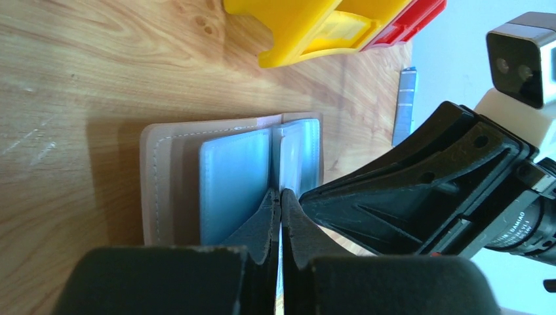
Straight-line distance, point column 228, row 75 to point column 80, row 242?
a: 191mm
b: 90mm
b
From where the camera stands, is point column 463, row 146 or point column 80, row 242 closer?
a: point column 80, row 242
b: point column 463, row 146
a
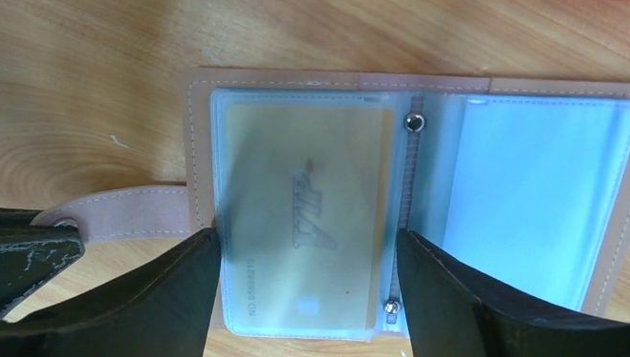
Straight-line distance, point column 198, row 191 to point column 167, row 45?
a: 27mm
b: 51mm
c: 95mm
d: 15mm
b
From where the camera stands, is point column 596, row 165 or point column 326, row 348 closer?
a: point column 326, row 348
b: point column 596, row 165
b
